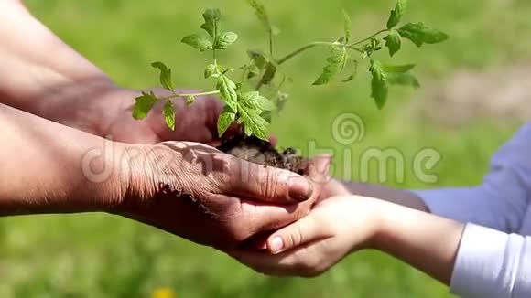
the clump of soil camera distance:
1.146 meters
